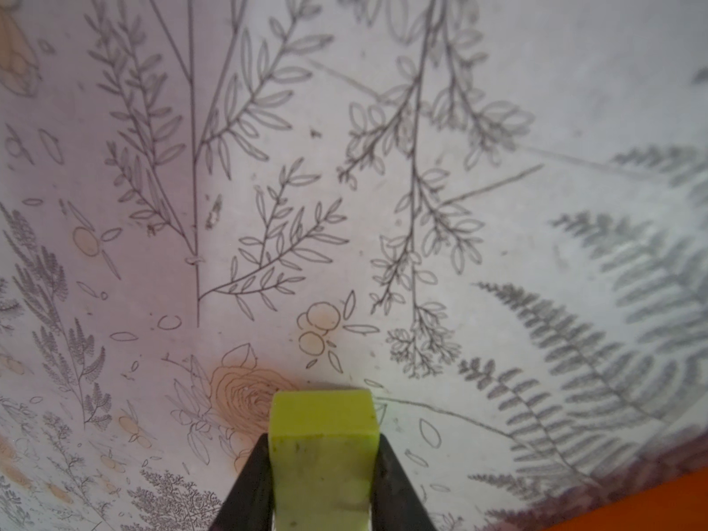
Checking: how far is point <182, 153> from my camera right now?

I'd say 66 mm.

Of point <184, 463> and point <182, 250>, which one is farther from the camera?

Farther: point <184, 463>

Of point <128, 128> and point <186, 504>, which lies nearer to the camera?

Point <128, 128> is closer to the camera.

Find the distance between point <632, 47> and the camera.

Depth: 50 mm.

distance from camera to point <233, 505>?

I'd estimate 62 mm.

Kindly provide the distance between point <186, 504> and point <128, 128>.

About 170 mm apart.

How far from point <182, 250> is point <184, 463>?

About 105 mm.

